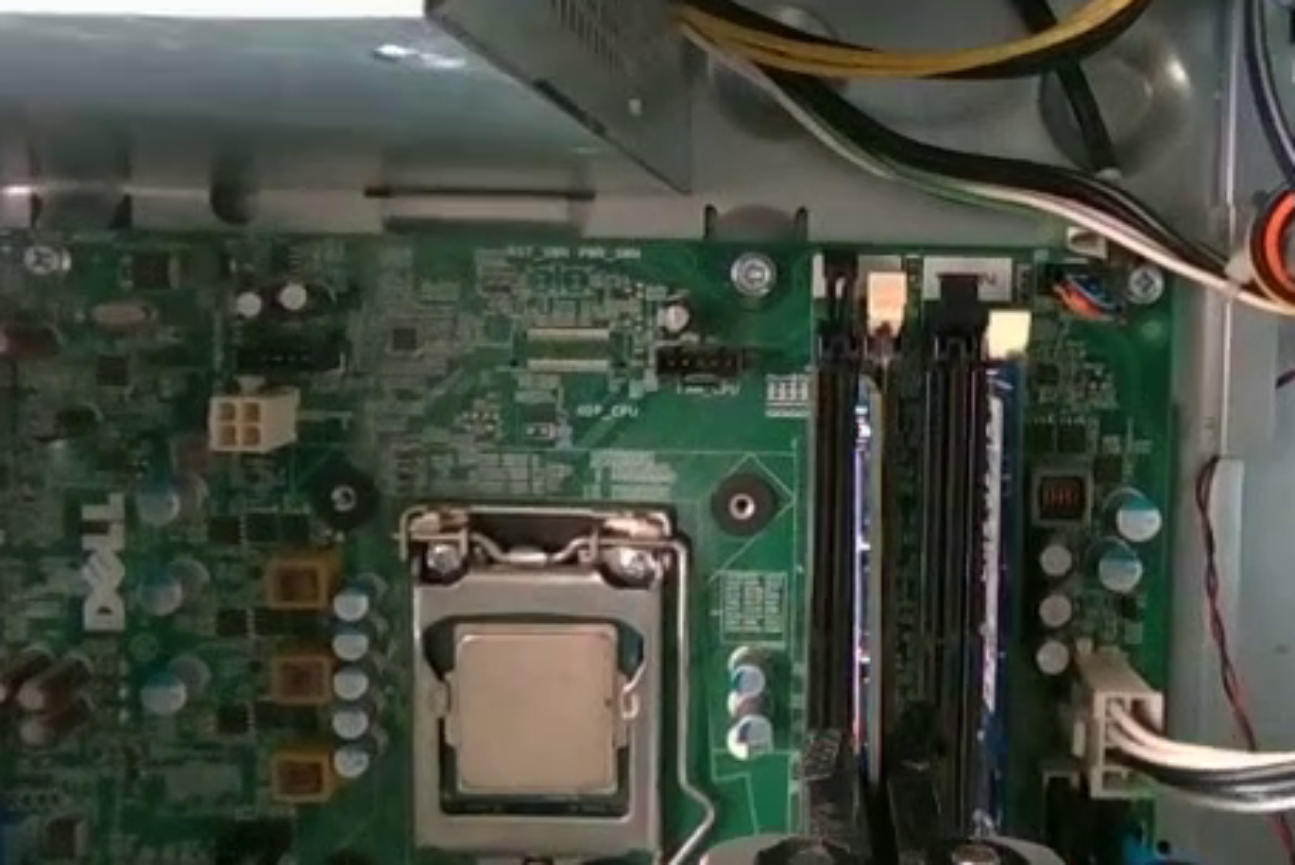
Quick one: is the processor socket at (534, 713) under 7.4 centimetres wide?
Yes.
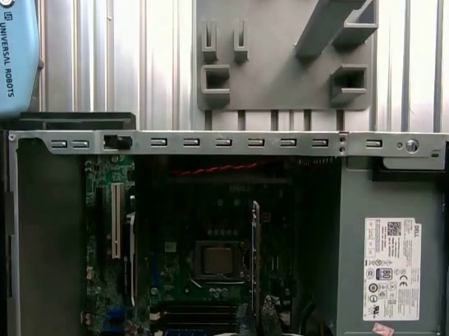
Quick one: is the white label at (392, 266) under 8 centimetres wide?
Yes.
